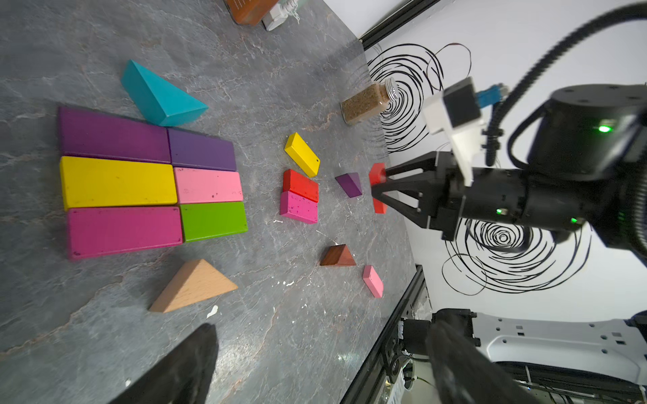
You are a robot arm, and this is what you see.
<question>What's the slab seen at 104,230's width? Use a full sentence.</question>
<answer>Side to side, the width of the slab seen at 104,230 is about 0.029 meters.</answer>
